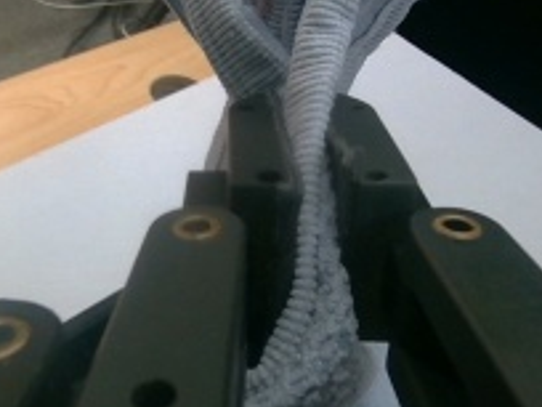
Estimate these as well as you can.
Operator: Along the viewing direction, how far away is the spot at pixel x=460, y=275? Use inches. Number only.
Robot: 3
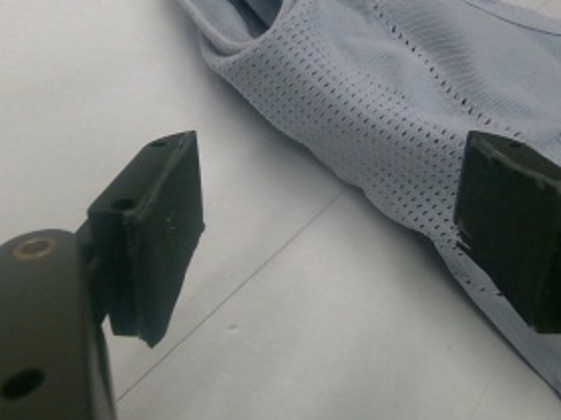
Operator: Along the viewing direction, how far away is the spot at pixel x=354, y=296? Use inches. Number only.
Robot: 6
